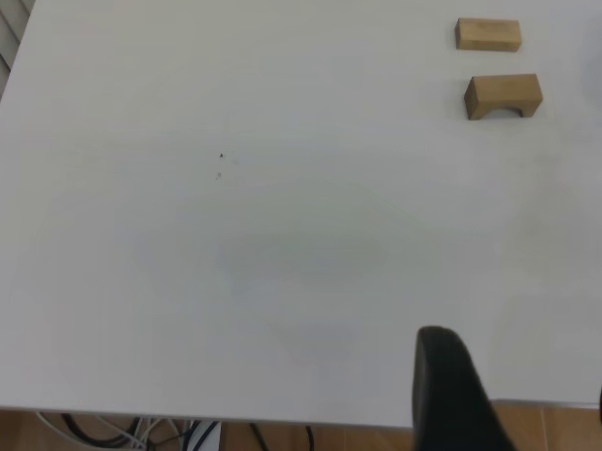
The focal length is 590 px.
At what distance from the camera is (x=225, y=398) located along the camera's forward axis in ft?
1.50

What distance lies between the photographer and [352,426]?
452 millimetres

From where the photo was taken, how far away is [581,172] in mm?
550

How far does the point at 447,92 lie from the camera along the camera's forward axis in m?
0.59

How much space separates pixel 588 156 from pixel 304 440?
72.4 centimetres

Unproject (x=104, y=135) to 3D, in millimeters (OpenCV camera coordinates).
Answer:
(-183, -84, 563)

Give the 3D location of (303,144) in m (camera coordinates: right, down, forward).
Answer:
(0.003, -0.077, 0.561)

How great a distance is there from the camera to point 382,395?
459 mm

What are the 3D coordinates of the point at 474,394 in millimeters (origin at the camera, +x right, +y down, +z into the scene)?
(28, 27, 96)

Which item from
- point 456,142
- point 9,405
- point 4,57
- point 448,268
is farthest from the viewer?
point 4,57

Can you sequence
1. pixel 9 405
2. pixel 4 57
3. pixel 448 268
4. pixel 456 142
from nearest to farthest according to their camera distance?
pixel 9 405
pixel 448 268
pixel 456 142
pixel 4 57

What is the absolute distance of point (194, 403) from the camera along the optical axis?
45.5 cm

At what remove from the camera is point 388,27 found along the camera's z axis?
625 mm

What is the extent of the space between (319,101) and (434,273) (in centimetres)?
20.4

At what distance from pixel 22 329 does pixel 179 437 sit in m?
0.64

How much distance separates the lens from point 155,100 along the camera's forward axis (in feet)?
1.91

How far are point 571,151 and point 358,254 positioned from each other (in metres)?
0.23

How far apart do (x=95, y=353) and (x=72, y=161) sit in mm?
183

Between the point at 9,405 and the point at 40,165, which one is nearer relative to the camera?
the point at 9,405

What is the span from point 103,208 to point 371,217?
237 millimetres

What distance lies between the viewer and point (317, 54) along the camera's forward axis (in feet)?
2.00

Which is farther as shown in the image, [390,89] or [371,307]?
[390,89]

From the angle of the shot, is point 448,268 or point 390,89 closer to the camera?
point 448,268
